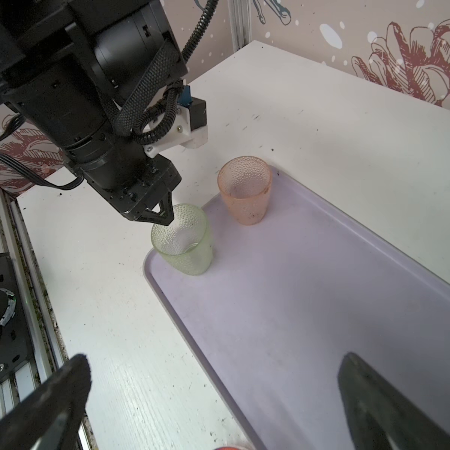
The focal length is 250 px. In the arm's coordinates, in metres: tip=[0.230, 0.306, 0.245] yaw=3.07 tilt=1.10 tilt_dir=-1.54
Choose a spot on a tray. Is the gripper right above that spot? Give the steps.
Tray: at (307, 291)
Going straight down, the gripper lands at: (255, 396)
Offset right in the picture ≈ 0.078 m
Offset up in the picture ≈ 0.105 m
Picture right, in the arm's axes = (cos(yaw), sin(yaw)) = (cos(3.07), sin(3.07)) = (-0.997, 0.072)
Picture up, in the arm's axes = (-sin(yaw), cos(yaw)) = (-0.072, -0.997)
Move = offset right × picture right + offset up × picture up = 0.078 × (-0.997, 0.072) + 0.105 × (-0.072, -0.997) = (-0.085, -0.099) m
Goal = tip + move = (0.230, 0.306) + (-0.085, -0.099) = (0.145, 0.207) m
Length of the move = √((-0.085)² + (-0.099)²) = 0.130 m
Lined up (within 0.02 m)? 0.130 ≥ 0.02, so no
